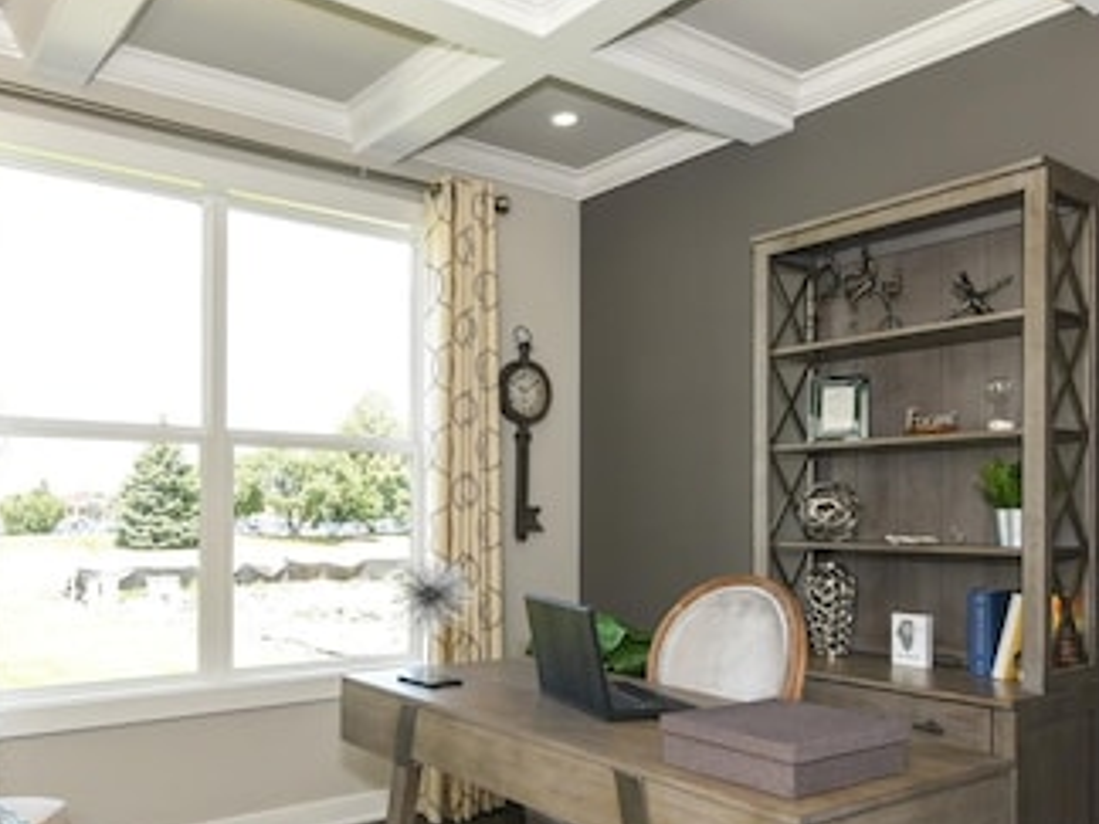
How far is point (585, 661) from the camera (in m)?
2.246
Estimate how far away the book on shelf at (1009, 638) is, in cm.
277.9
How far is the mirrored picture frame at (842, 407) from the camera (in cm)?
339.8
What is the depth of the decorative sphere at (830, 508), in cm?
339.6
